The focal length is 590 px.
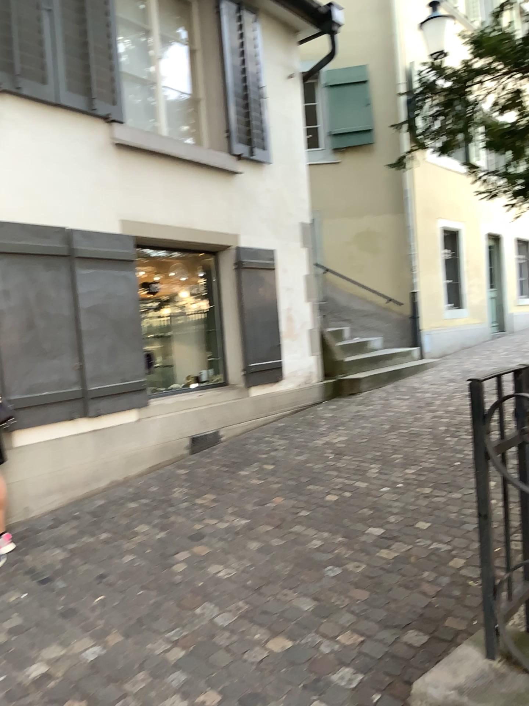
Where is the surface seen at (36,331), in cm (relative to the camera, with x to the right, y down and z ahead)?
(-164, -14, 420)

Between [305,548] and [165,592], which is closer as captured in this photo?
[165,592]

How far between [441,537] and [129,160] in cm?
377

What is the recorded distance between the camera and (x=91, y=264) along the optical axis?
4578 mm

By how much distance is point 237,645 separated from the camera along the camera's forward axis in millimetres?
2438

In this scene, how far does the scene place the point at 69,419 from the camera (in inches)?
173

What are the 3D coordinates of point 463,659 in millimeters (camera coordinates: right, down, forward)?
(564, 880, 1678)

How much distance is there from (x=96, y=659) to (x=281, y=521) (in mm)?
1482

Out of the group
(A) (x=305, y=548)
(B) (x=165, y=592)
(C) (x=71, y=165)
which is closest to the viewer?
(B) (x=165, y=592)

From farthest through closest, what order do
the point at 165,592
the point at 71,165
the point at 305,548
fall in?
the point at 71,165 → the point at 305,548 → the point at 165,592

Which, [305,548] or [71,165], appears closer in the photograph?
[305,548]

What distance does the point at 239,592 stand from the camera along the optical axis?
9.38 feet

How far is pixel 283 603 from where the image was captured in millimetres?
2729

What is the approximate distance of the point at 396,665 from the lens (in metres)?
2.22

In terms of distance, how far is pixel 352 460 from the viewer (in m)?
4.68

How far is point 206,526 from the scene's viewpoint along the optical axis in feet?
12.1

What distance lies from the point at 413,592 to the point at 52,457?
108 inches

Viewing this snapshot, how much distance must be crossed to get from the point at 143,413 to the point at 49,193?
1894 millimetres

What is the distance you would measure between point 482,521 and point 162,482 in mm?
3317

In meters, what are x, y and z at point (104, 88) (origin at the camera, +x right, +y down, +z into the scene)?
(-1.30, -2.12, 4.73)

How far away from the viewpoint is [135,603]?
2.83 m

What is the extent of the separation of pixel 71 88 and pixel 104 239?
1.16 metres
